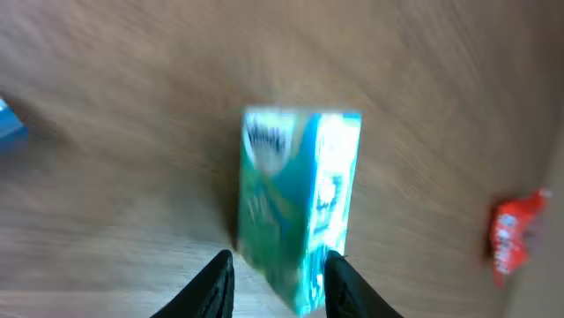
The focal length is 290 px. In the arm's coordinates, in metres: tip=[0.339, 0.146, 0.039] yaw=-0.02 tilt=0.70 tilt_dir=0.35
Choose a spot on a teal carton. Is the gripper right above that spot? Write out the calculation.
Teal carton: at (300, 203)
Where the gripper would land: (278, 263)
Gap right in the picture: about 0.006 m
Gap up in the picture: about 0.020 m
Picture right, in the arm's axes = (cos(yaw), sin(yaw)) = (cos(-0.02), sin(-0.02)) = (1.000, -0.020)
Picture up, in the arm's axes = (-sin(yaw), cos(yaw)) = (0.020, 1.000)
Move = gap right * picture right + gap up * picture up = 0.006 * (1.000, -0.020) + 0.020 * (0.020, 1.000) = (0.006, 0.020) m
Target = tip + move = (0.339, 0.146) + (0.006, 0.020) = (0.345, 0.166) m
Length of the move = sqrt(0.006^2 + 0.020^2) = 0.021 m
Lined up (within 0.02 m)? 0.021 >= 0.02, so no
